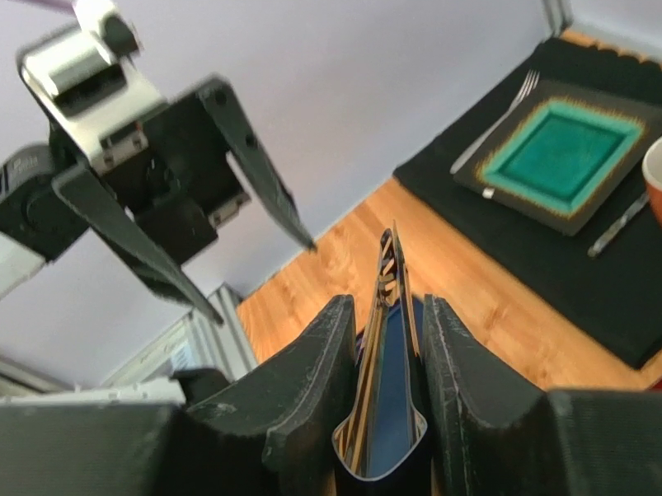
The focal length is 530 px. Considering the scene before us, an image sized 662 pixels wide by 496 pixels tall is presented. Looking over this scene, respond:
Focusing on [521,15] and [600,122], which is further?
[521,15]

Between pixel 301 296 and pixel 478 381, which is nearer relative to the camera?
pixel 478 381

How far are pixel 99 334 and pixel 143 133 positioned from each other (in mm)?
639

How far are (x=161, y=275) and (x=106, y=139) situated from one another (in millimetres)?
89

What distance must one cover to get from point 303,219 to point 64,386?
0.464m

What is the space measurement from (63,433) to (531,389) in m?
0.061

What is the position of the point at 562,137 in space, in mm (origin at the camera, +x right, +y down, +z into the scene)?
(313, -150, 687)

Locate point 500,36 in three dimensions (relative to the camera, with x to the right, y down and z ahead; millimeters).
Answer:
(282, -353, 856)

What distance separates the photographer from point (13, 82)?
643mm

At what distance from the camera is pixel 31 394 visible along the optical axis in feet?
2.783

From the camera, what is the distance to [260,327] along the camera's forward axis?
80.6 centimetres

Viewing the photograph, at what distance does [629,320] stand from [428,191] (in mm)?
341

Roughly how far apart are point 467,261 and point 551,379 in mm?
610

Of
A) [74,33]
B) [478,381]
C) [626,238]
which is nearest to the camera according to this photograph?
[478,381]

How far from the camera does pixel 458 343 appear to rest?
0.330 ft

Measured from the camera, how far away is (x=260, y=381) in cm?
8.8

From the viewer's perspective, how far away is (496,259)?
63.9 centimetres

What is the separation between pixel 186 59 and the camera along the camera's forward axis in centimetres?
69.7

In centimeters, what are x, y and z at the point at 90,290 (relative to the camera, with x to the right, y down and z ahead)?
(-35.4, 6.3, 83.0)

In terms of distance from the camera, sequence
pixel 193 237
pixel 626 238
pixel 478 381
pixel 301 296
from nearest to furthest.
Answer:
pixel 478 381 → pixel 193 237 → pixel 626 238 → pixel 301 296

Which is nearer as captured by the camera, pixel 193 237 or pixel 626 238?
pixel 193 237

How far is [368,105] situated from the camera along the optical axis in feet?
2.718

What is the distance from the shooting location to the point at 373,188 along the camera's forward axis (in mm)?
911
